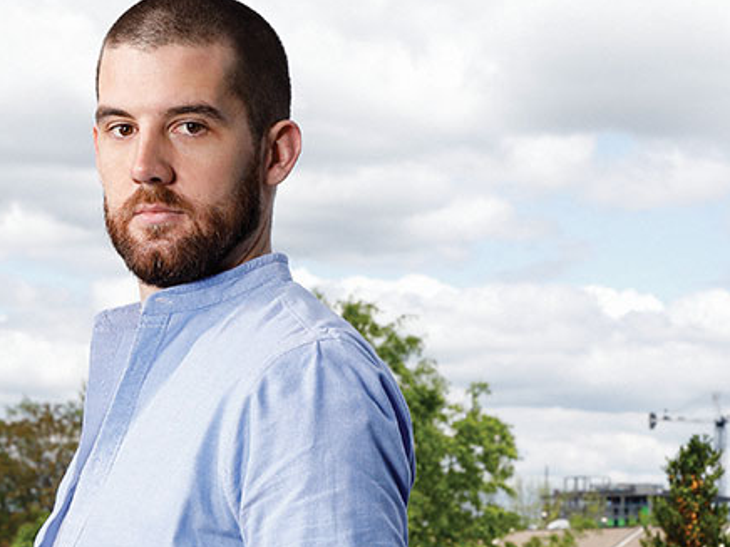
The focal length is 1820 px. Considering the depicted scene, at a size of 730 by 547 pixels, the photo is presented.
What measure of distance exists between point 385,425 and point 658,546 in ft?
36.6

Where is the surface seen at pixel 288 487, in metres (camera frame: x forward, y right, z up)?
(1.67, -0.07, -0.20)

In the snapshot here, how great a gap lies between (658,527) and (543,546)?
134ft

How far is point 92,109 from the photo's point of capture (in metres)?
2.04

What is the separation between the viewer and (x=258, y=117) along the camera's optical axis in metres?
1.97

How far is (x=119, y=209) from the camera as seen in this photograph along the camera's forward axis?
1967 millimetres

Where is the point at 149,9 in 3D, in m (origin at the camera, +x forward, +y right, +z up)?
(1.97, -0.22, 0.28)

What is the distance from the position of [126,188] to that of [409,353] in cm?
4649

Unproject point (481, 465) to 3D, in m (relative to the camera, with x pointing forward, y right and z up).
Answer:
(49.21, 3.15, -5.22)

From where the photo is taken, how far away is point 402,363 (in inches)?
1904

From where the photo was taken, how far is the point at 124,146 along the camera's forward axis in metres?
1.95

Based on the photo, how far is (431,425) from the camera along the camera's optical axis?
4863 cm

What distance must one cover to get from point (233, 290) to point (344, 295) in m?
45.7

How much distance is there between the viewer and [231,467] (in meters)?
1.73

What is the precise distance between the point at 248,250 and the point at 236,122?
5.4 inches

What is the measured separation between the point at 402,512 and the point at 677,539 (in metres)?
11.1

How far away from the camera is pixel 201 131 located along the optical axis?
1935 mm

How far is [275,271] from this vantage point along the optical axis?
6.44 ft
